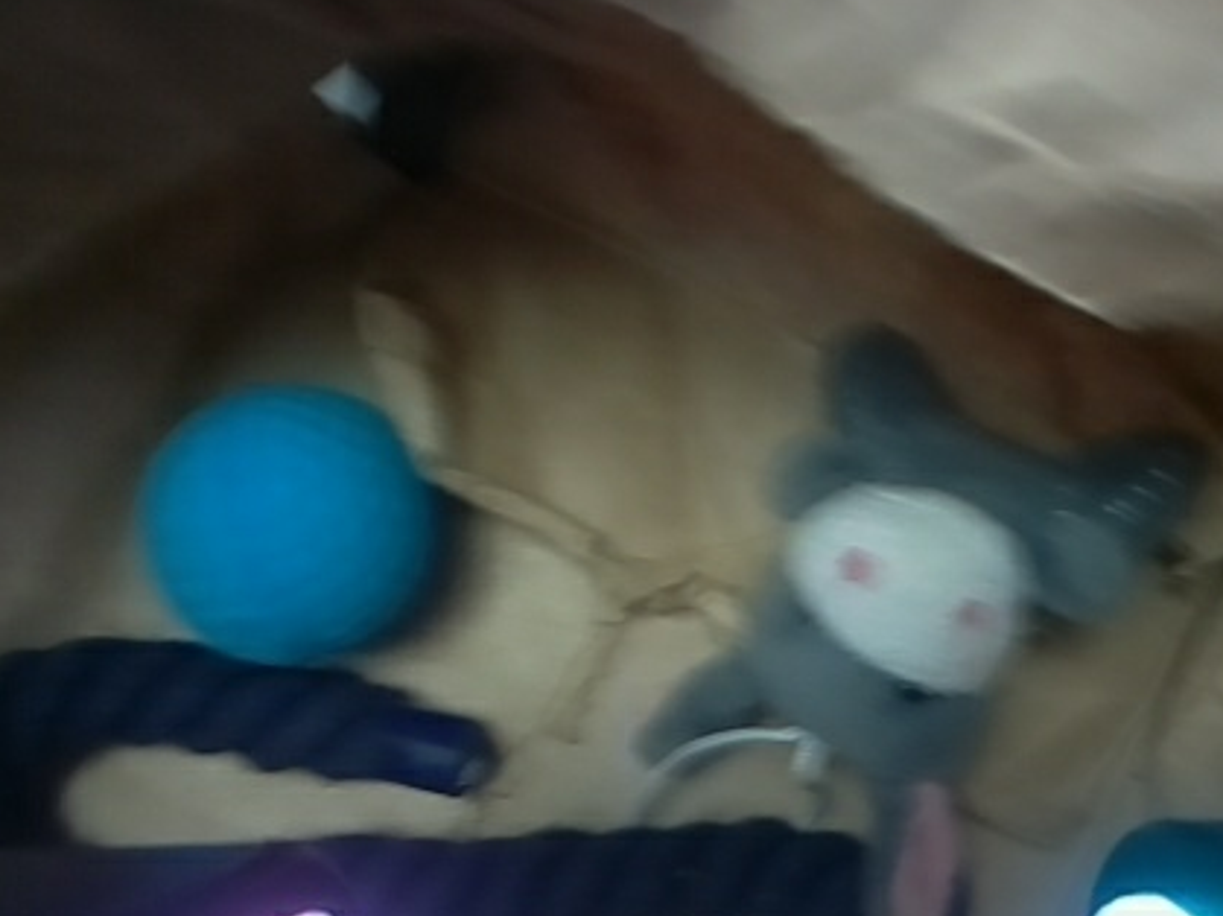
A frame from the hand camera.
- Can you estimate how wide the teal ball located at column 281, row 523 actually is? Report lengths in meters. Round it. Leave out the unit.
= 0.04
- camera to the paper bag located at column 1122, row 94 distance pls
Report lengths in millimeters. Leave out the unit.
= 64
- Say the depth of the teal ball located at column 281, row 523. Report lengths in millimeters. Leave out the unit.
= 133
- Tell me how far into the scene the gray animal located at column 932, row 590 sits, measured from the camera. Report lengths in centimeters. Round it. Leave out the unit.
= 12
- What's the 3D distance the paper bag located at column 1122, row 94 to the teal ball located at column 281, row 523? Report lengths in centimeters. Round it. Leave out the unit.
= 11
